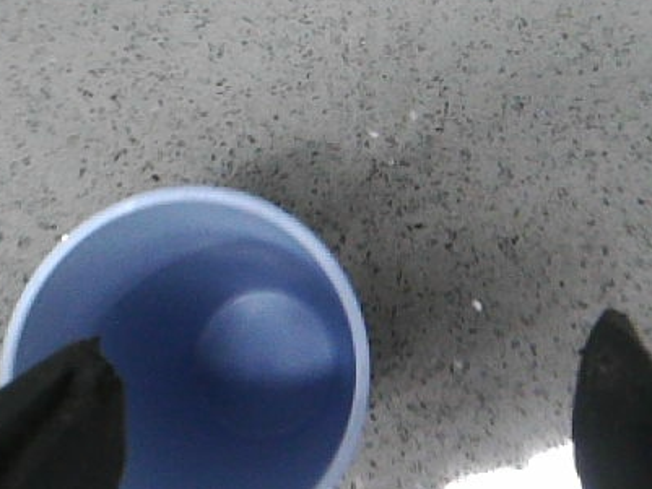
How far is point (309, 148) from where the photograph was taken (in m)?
0.285

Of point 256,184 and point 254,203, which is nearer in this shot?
point 254,203

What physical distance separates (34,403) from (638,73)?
0.247 m

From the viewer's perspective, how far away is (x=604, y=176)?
10.72 inches

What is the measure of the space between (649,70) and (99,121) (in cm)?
19.8

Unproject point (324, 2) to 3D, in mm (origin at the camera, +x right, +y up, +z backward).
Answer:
(-1, 89, -293)

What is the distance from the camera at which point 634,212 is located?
0.269m

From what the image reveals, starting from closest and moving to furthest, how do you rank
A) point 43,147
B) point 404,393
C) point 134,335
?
point 134,335 → point 404,393 → point 43,147

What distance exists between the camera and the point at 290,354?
10.82 inches

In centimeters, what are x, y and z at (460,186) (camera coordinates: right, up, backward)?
(4.7, 2.1, -27.8)

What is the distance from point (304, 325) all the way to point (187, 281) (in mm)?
49

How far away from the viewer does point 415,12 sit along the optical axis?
28.9cm

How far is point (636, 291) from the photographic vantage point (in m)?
0.265

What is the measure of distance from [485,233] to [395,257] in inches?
1.27

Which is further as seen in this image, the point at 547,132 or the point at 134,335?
the point at 547,132

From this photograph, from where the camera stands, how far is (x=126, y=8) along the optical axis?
0.300 meters

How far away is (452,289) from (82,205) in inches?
5.32

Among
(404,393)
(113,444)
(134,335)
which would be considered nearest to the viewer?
(113,444)

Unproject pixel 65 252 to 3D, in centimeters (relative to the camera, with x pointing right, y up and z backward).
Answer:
(-5.7, -0.2, -17.9)

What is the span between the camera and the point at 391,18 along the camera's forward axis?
0.289 metres

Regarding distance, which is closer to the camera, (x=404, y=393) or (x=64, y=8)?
(x=404, y=393)

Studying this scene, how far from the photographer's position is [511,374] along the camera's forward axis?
26.7 cm

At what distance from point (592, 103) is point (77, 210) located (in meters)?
0.187
